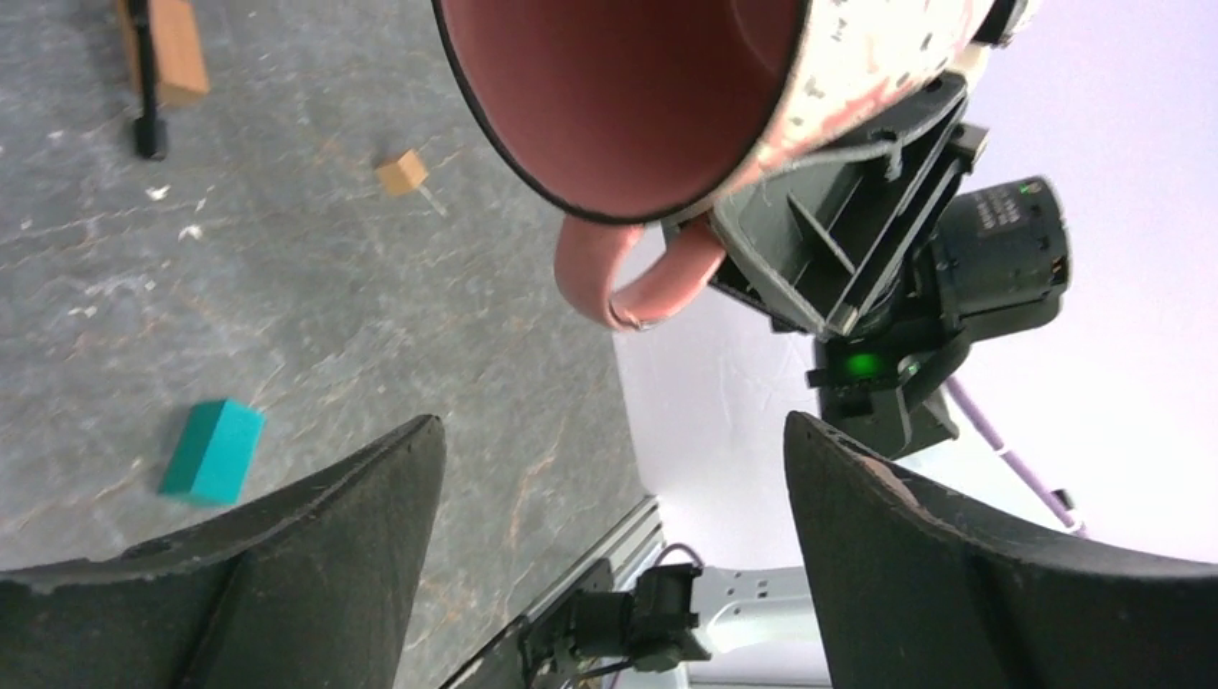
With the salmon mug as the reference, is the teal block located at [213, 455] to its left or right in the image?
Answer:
left
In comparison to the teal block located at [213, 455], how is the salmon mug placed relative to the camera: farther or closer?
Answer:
closer
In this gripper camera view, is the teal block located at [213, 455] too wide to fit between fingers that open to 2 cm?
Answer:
Yes.
